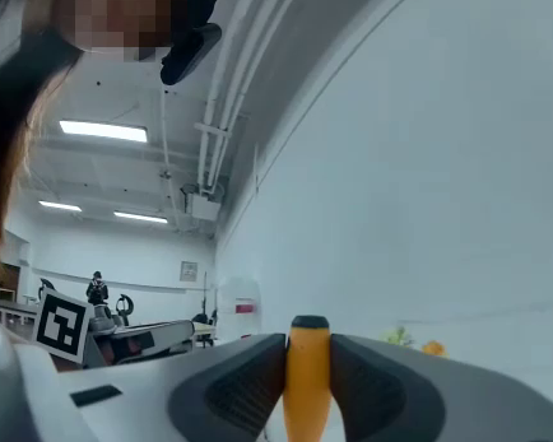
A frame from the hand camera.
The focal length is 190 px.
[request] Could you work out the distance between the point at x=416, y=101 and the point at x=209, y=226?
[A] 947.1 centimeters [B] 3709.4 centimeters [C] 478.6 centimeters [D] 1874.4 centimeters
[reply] [C]
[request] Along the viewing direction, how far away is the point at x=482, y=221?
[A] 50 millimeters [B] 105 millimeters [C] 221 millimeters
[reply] [C]
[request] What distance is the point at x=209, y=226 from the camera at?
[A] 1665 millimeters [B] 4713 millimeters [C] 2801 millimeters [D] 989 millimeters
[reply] [B]
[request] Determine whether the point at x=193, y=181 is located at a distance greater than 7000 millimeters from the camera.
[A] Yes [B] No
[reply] [B]
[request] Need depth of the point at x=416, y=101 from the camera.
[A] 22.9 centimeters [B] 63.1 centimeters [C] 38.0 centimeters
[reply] [C]
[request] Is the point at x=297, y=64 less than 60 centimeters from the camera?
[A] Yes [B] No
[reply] [B]
